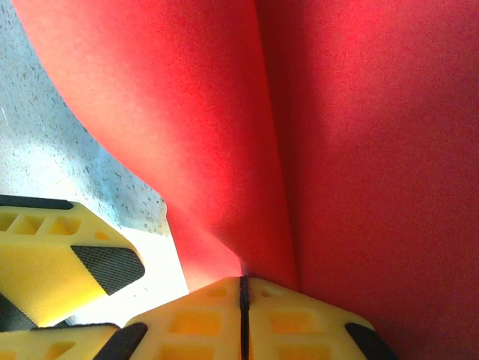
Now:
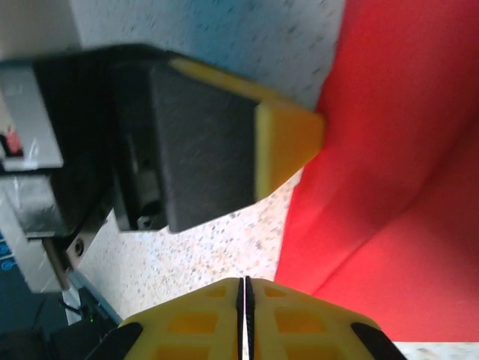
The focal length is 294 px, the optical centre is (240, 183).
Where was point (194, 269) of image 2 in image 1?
hidden
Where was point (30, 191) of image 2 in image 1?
out of view
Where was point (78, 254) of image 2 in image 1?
moved
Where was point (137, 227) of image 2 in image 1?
moved
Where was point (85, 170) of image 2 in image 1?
out of view
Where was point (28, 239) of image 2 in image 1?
out of view
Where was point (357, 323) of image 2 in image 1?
on the gripper
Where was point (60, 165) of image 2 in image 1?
out of view
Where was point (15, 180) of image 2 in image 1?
out of view
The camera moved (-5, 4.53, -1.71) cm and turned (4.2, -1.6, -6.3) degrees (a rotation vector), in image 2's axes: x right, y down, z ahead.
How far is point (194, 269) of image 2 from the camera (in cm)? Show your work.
In image 1: hidden, so can't triangulate
Estimated depth ≈ 21.9 cm
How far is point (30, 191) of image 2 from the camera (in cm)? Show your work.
In image 1: out of view, so can't triangulate
Estimated depth ≈ 7.1 cm
